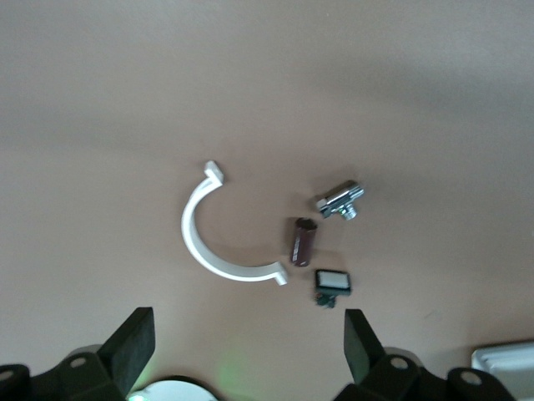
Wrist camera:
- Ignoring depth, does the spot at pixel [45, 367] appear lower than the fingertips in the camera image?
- Yes.
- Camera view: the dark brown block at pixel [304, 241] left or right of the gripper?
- right
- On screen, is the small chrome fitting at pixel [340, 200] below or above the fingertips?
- The small chrome fitting at pixel [340, 200] appears above the fingertips in the photo.
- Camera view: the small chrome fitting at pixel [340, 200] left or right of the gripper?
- right
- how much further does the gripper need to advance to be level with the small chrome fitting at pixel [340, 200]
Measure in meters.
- 0.241 meters in the pointing direction.
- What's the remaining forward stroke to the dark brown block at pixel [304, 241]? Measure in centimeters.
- About 25.5 centimeters along the axis.
